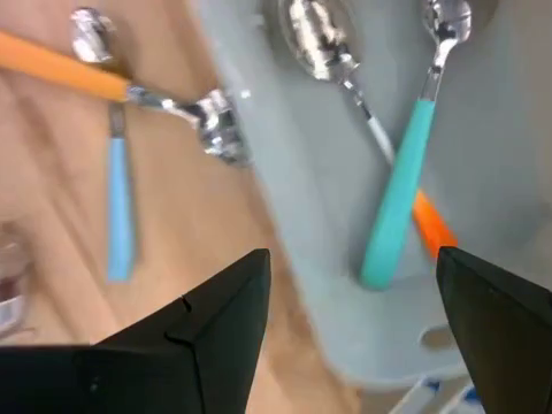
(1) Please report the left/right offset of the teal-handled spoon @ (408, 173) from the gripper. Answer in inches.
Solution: 1.3 inches right
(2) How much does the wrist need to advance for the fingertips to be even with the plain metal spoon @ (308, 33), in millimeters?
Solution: approx. 106 millimeters
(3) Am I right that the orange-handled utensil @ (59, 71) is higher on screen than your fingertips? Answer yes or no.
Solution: yes
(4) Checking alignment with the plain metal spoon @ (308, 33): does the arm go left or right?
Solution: left
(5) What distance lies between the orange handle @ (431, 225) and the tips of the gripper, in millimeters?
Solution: approx. 115 millimeters
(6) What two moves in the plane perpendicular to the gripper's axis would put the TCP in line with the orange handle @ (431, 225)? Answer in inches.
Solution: 1.9 inches right and 1.2 inches down
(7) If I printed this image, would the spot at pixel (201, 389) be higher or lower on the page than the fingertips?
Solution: lower
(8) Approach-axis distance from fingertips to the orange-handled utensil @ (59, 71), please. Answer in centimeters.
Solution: approx. 12.5 centimeters
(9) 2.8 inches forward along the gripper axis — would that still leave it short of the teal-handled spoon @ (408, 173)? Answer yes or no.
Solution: yes
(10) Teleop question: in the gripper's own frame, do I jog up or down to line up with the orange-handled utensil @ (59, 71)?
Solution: up
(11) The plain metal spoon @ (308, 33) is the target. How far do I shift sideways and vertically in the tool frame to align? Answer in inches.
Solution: 0.8 inches left and 2.8 inches up
